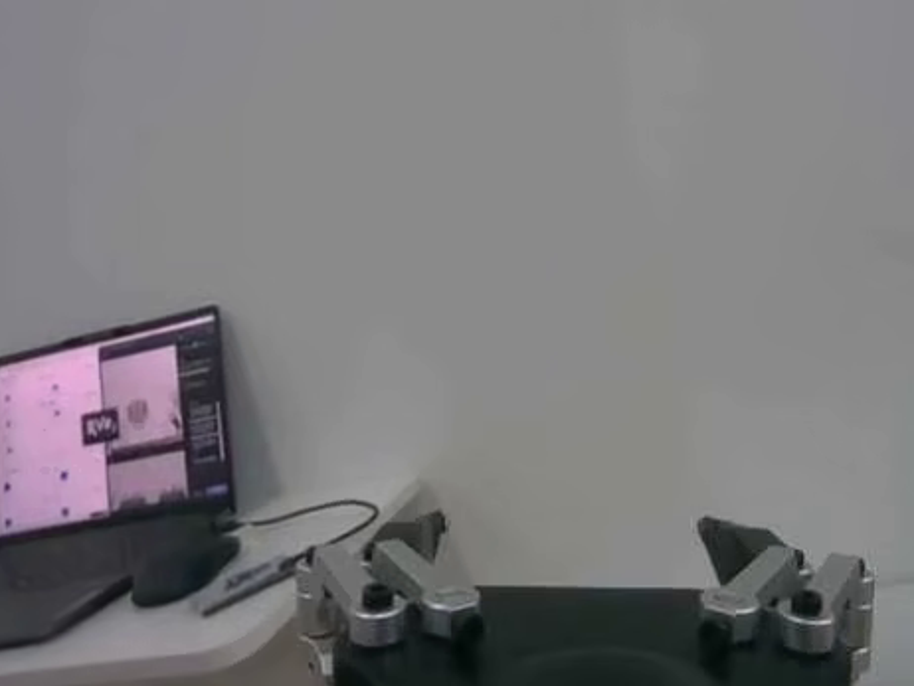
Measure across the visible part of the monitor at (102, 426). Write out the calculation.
True size ≈ 24.3 cm
Edges: (90, 335), (115, 521)
Size in pixels = √((115 - 90)² + (521 - 335)²) = 188 px
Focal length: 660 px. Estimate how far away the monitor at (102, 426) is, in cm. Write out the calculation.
Depth = focal length × true size / size in pixels = 660 × 24.3 / 188 = 85.3 cm
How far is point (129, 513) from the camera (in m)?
0.80
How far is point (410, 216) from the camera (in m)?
0.76
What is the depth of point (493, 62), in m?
0.72
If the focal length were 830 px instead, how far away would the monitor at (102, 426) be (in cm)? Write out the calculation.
Depth = focal length × true size / size in pixels = 830 × 24.3 / 188 = 107.3 cm
